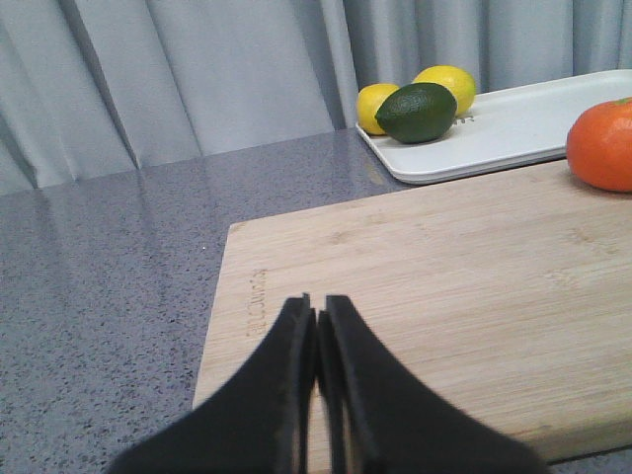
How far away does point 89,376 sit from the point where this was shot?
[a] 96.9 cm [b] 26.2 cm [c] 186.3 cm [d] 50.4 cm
b
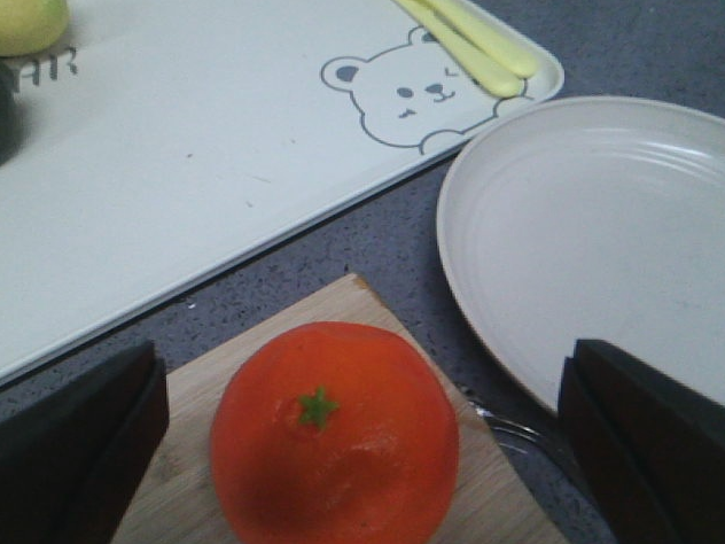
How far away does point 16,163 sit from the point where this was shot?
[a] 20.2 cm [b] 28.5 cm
b
